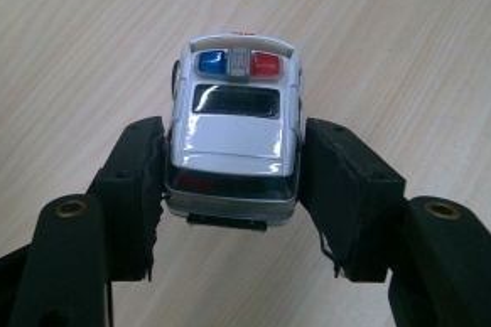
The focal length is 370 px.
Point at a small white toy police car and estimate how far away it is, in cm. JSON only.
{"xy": [235, 137], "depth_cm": 9.4}
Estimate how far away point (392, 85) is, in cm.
19.2
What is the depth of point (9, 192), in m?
0.19
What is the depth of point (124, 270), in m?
0.08
